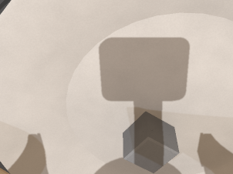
<question>what's the real distance the point at (7, 52) to the plate seen at (182, 56)
A. 9.7 cm
B. 20.7 cm</question>
<answer>A</answer>
<question>From the camera, how far is the cube seen at (149, 142)?
A. 11.8 cm
B. 6.7 cm
C. 3.8 cm
D. 20.8 cm</question>
<answer>D</answer>
<question>In this picture, how far from the camera is the plate seen at (182, 56)?
A. 19.9 cm
B. 63.0 cm
C. 35.4 cm</question>
<answer>A</answer>
